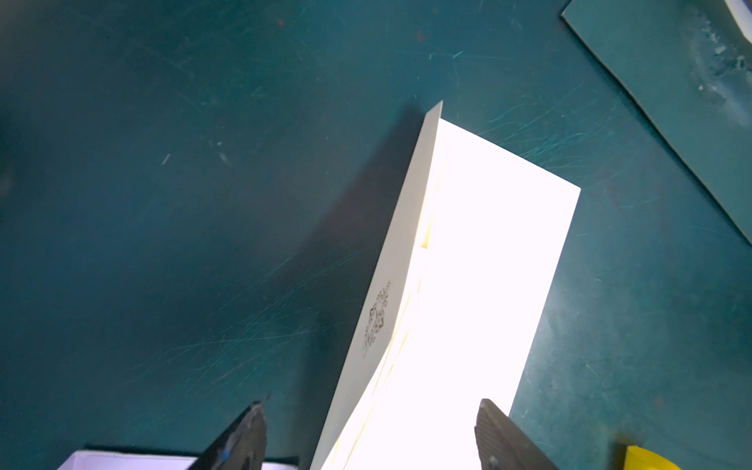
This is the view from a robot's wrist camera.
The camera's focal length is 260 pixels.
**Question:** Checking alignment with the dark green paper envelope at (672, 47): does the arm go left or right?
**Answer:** Right

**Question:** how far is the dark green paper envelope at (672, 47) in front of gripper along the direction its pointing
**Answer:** Roughly 0.159 m

